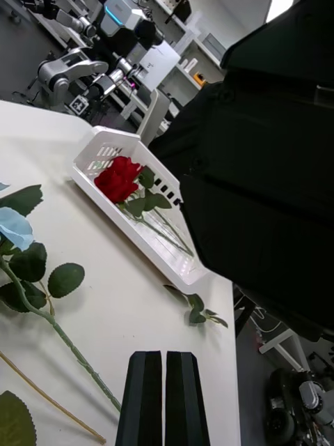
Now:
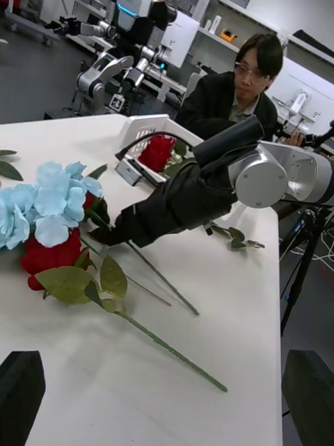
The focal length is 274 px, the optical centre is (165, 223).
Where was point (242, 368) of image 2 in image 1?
out of view
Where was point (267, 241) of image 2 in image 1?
[224, 312]
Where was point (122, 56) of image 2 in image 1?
[96, 59]
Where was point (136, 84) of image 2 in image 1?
[105, 93]
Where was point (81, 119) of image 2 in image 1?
[32, 110]
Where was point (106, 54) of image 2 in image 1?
[80, 51]
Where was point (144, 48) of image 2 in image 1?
[122, 60]
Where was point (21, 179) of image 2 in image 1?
out of view
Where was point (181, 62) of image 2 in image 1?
[154, 87]
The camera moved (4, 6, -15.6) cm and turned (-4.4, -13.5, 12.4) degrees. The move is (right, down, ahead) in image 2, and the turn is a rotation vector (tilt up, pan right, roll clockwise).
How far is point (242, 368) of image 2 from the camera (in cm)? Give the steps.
Same point in image 1: out of view, so can't triangulate
Depth by eye ≈ 39.4 cm
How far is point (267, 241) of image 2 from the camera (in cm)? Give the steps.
Same point in image 1: (224, 312)
Lens distortion: small
Corrected for the turn = (224, 312) rotated by (4.4, 13.5, -12.4) degrees = (311, 273)
Disparity in x = 311 - 267 = 44 px
Pixels from centre = 311 - 165 = 146 px
Depth = (focal length · move right - pixels from centre · move ahead) / disparity = (274 · 4 - 146 · (-15.6)) / 44 = (1096 - (-2277.6)) / 44 = 3373.6 / 44 = 76.7 cm
